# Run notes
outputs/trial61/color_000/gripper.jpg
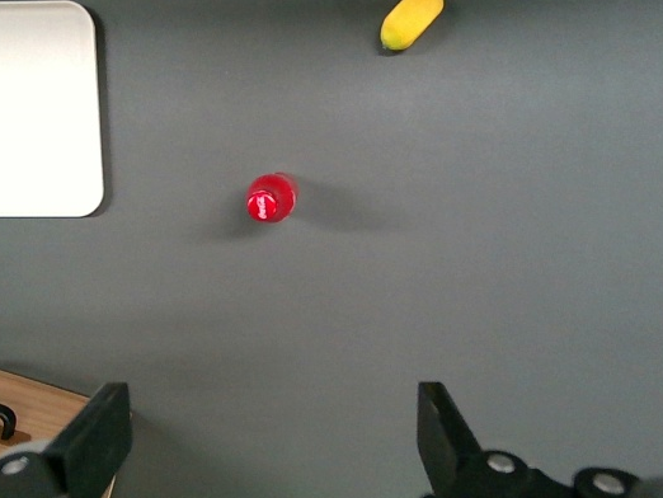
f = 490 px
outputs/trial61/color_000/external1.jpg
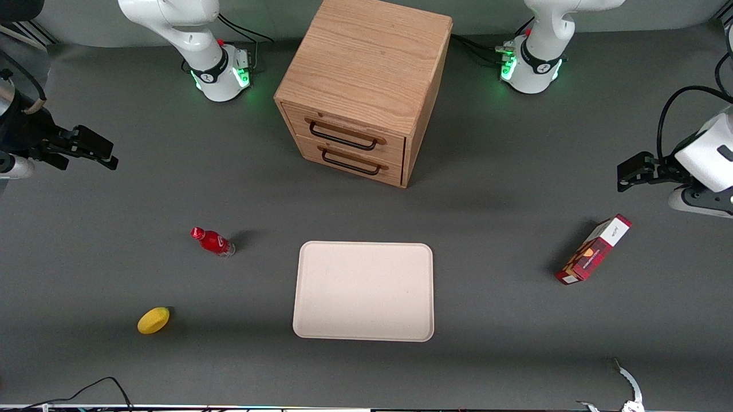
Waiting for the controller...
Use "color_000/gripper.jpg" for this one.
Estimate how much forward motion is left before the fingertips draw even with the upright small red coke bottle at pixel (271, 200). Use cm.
30 cm
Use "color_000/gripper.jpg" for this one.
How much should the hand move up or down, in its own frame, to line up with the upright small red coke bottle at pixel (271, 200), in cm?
up: 4 cm
